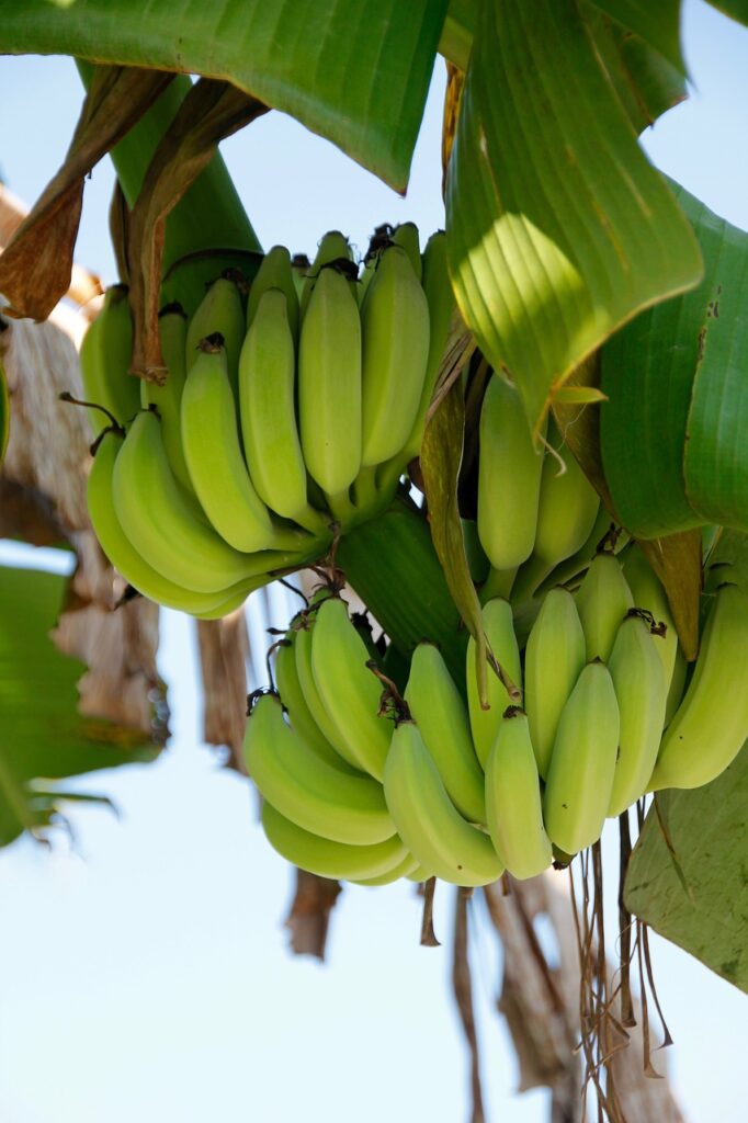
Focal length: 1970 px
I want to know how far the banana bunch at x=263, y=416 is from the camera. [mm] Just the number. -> 1245
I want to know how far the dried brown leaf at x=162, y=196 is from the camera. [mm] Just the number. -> 1191
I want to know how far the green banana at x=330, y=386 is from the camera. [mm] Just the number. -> 1242
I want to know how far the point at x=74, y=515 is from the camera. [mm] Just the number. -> 1702
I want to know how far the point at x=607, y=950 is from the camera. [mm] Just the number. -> 1389
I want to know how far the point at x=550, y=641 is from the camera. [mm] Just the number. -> 1200
